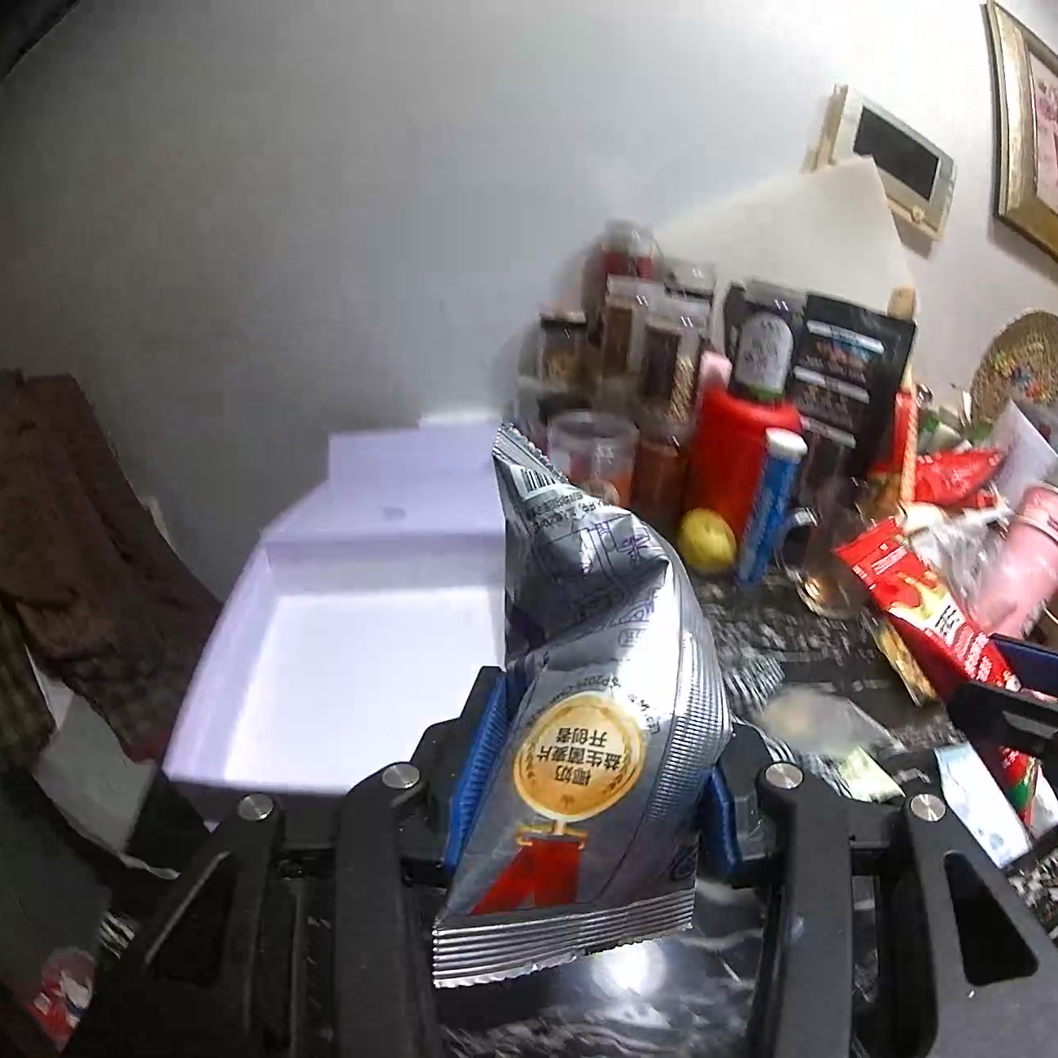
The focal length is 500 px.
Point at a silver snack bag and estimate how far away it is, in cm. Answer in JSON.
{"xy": [597, 676], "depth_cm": 8.3}
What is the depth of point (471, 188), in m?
0.47
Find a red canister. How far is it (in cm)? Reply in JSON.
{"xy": [740, 465], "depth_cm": 44.4}
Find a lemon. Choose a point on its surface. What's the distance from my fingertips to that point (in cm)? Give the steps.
Where the fingertips would meet: pixel (586, 682), depth ~ 13.1 cm
Lemon: pixel (707, 542), depth ~ 43.9 cm
Ahead = object depth - fingertip depth = 43.9 - 13.1 = 30.8 cm
Right of the fingertips ~ 10.8 cm
Down from the fingertips ~ -4.3 cm
Straight-line distance = sqrt(ahead**2 + right**2 + down**2) = sqrt(30.8**2 + 10.8**2 + (-4.3)**2) = 32.9 cm
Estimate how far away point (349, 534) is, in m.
0.36
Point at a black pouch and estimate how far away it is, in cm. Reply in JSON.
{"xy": [850, 367], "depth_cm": 43.3}
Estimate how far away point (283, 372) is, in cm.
57.1
